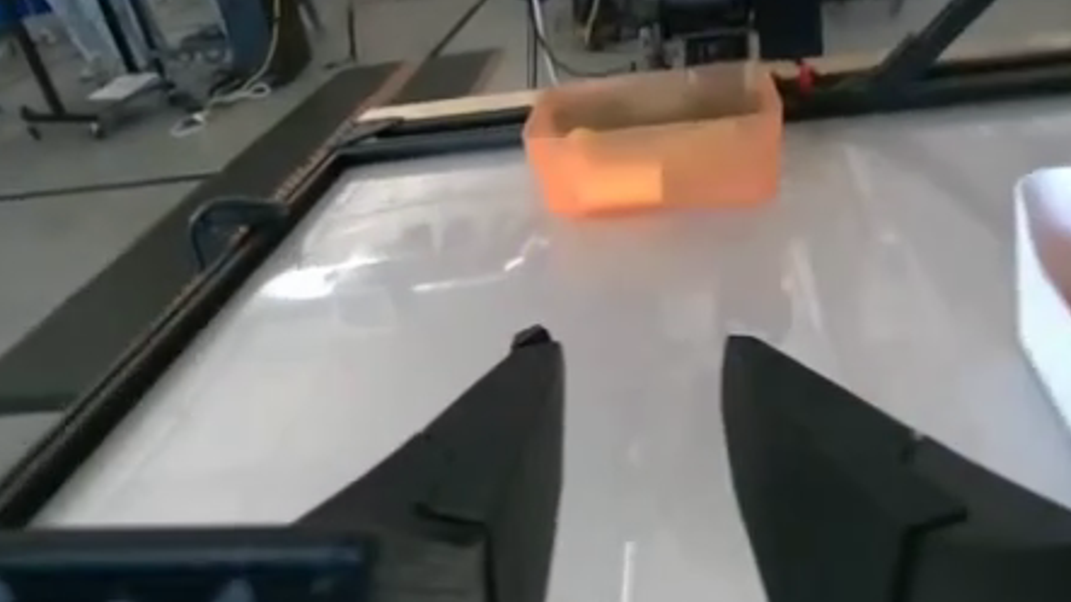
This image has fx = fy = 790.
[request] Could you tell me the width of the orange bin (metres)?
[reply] 0.176 m
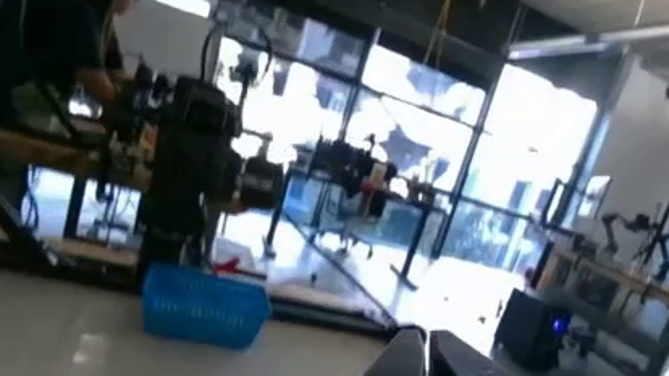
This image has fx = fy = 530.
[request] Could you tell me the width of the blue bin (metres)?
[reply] 0.143 m
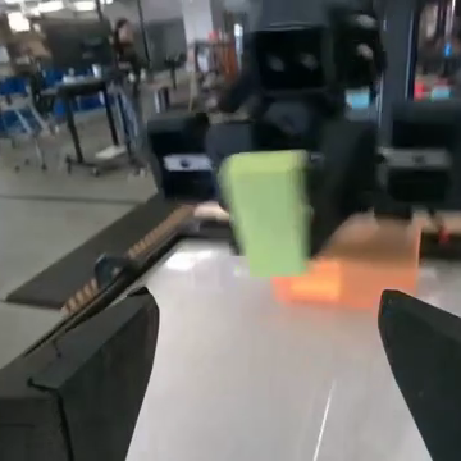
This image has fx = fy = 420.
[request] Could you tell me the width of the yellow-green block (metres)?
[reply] 0.033 m
